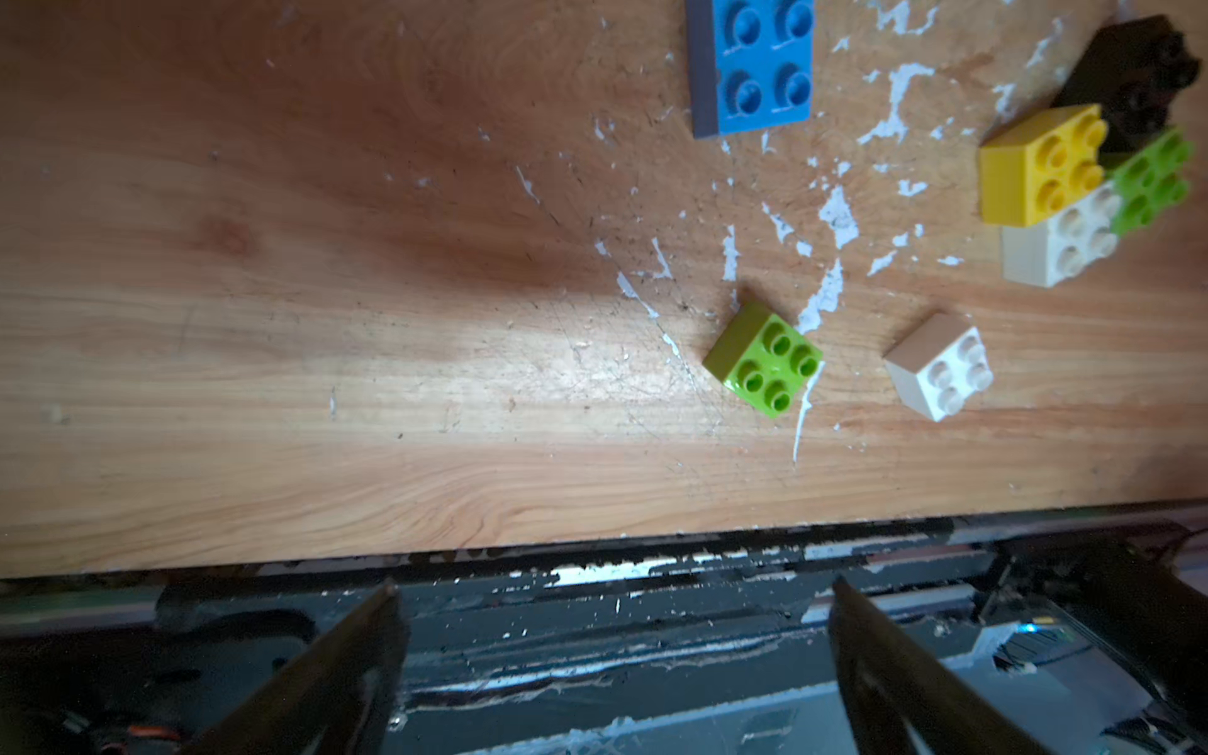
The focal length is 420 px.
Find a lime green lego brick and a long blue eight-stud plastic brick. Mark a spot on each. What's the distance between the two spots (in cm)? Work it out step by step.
Lime green lego brick: pixel (761, 360), depth ~ 16.2 cm
Long blue eight-stud plastic brick: pixel (749, 38), depth ~ 12.0 cm
Difference across the image ~ 8.7 cm
Depth difference = 16.2 - 12.0 = 4.2 cm
Straight-line distance = sqrt(difference across the image**2 + depth difference**2) = sqrt(8.7**2 + 4.2**2) = 9.7 cm
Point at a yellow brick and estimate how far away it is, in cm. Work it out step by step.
Pixel: (1042, 168)
Edge pixels: (1041, 111), (1046, 218)
Size in the image = sqrt((1046 - 1041)**2 + (218 - 111)**2) = 107 px
Actual size ~ 4.2 cm
Distance = focal length * actual size / size in the image = 420 * 4.2 / 107 = 16.5 cm
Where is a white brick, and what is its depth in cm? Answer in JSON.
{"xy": [937, 365], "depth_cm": 18.6}
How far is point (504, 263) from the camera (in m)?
0.146
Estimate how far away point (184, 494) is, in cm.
14.8
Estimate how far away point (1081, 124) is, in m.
0.160
